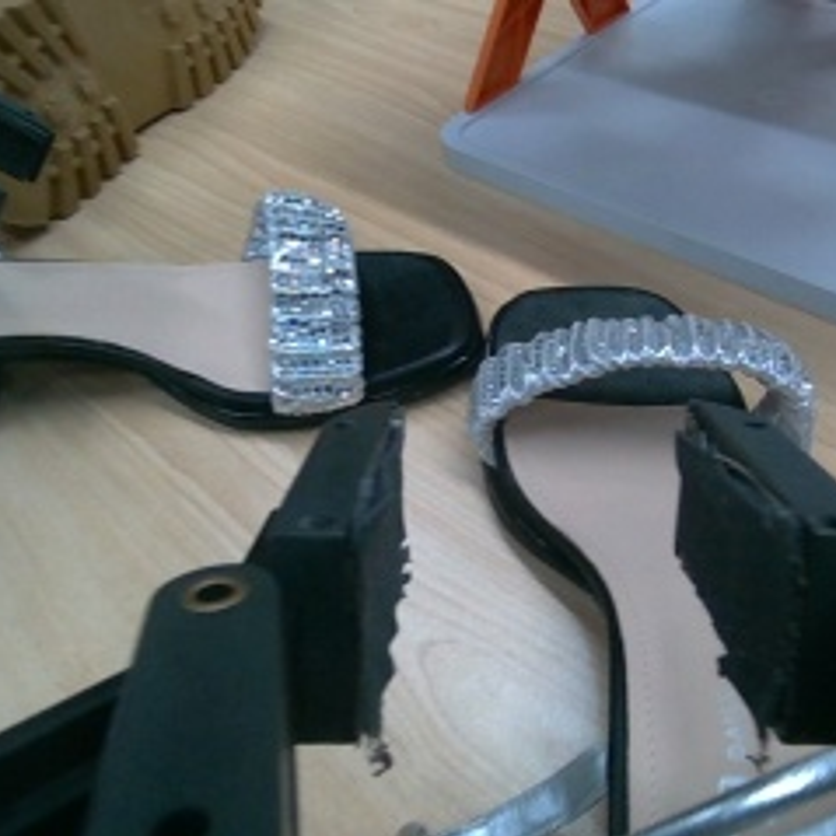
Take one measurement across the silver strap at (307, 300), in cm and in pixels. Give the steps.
Actual size ≈ 2.9 cm
Endpoints: (273, 307), (359, 292)
Size in the image = √((359 − 273)² + (307 − 292)²) = 87 px
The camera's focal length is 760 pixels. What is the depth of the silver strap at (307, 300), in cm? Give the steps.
Distance from the camera = focal length × actual size ÷ size in the image = 760 × 2.9 ÷ 87 = 25.3 cm
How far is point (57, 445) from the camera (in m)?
0.275
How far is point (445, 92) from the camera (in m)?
0.427
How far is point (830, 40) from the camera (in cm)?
41.1
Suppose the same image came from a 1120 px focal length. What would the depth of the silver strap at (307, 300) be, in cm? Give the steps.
Distance from the camera = focal length × actual size ÷ size in the image = 1120 × 2.9 ÷ 87 = 37.3 cm
